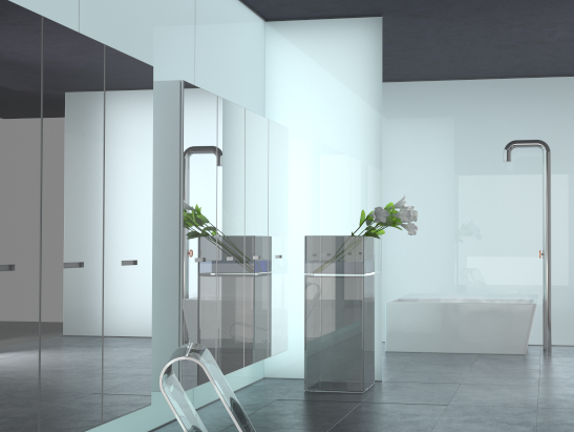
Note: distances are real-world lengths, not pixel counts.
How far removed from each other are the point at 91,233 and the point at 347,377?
405 centimetres

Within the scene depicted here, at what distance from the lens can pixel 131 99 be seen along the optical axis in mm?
5914

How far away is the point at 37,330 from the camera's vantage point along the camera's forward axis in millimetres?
4841

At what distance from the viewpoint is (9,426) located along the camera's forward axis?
4.60 meters

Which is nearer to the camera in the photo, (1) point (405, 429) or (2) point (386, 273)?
(1) point (405, 429)

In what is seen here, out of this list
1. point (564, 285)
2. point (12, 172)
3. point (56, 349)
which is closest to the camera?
point (12, 172)

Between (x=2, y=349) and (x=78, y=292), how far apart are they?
755 millimetres

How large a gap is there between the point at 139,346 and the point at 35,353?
1.22 metres

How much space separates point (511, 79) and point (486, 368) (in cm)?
457

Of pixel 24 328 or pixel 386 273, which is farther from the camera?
pixel 386 273

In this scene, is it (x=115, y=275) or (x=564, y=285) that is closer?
(x=115, y=275)

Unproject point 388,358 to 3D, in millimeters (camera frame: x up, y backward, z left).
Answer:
(-1763, -11413, -1257)

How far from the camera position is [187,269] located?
6772 millimetres

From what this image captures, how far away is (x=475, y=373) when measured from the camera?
1001 centimetres

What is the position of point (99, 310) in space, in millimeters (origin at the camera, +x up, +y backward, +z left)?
(-545, -5482, 1075)

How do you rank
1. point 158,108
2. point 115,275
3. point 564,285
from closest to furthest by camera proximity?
point 115,275
point 158,108
point 564,285

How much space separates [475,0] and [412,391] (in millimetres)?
3836

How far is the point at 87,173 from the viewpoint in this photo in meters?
5.36

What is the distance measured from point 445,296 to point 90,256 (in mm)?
7439

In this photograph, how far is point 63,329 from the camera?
5.10 meters

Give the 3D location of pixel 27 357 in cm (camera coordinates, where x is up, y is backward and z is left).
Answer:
(-70, -476, 128)

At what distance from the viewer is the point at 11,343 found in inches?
182

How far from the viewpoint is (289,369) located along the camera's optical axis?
32.1 ft
